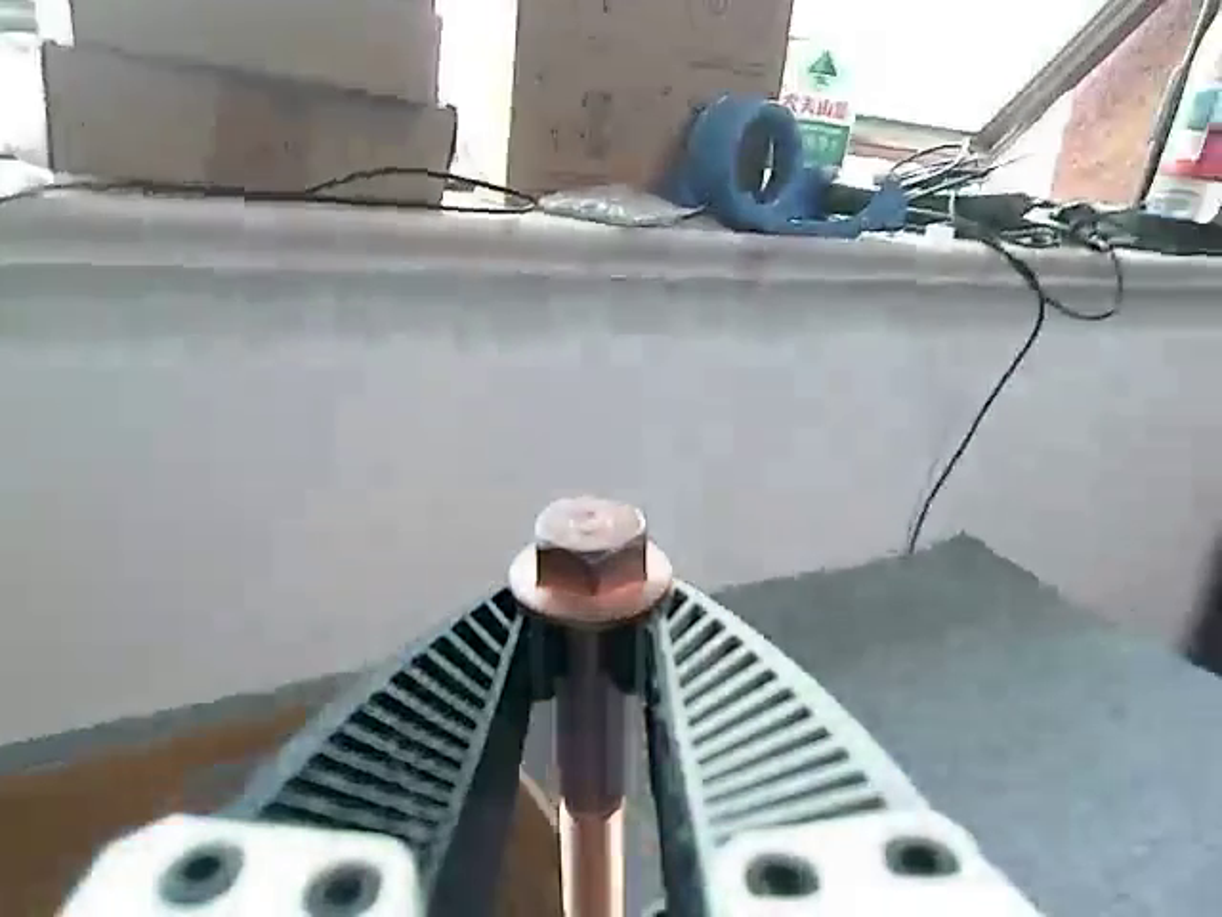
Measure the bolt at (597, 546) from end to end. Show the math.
True size: about 1.5 cm
Edge pixels: (535, 546), (646, 546)
Apparent size = 646 - 535 = 111 px
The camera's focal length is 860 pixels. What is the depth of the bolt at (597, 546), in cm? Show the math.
Distance = focal length * true size / apparent size = 860 * 1.5 / 111 = 11.6 cm
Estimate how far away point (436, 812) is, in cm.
8.6
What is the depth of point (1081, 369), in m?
0.799
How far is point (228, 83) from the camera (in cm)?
36.8
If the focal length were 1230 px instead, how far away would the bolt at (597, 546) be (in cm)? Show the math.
Distance = focal length * true size / apparent size = 1230 * 1.5 / 111 = 16.6 cm
